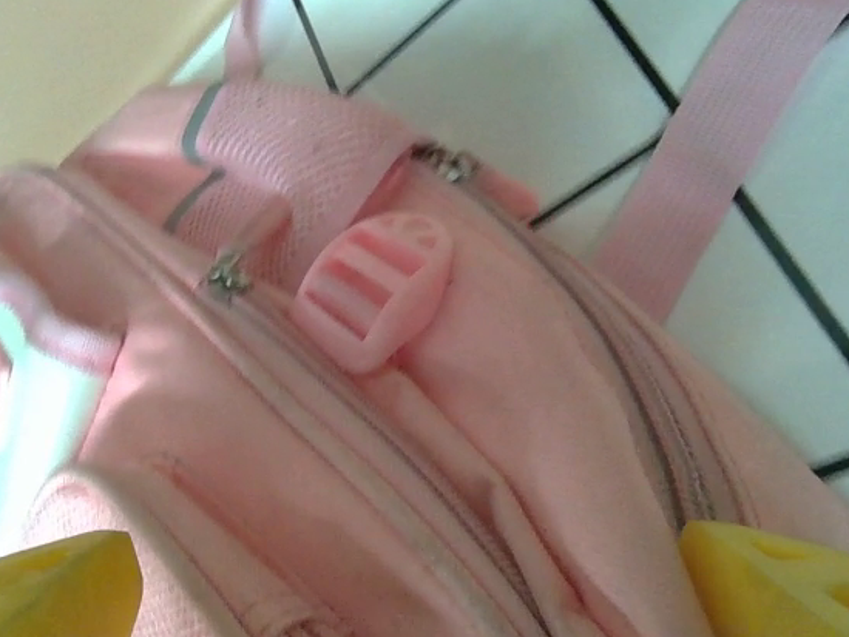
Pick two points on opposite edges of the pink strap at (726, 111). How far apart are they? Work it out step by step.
Physical size ≈ 2.8 cm
Edge pixels: (687, 86), (768, 137)
Apparent size = √((768 − 687)² + (137 − 86)²) = 96 px
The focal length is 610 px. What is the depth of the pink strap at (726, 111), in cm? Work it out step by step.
Distance = focal length × physical size ÷ apparent size = 610 × 2.8 ÷ 96 = 17.8 cm
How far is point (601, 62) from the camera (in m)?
0.196
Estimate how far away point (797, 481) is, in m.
0.133
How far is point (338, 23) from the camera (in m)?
0.266
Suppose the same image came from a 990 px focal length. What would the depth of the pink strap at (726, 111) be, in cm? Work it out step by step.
Distance = focal length × physical size ÷ apparent size = 990 × 2.8 ÷ 96 = 28.9 cm
